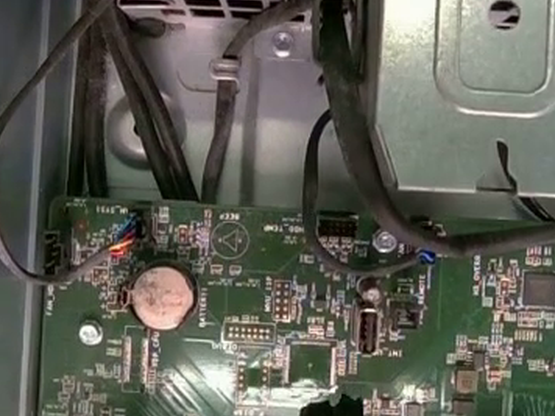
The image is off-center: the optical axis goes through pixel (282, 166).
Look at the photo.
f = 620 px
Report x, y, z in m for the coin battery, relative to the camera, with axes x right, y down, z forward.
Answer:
(-0.038, 0.041, 0.195)
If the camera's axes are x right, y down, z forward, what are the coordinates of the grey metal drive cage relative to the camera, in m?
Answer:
(0.043, -0.029, 0.121)
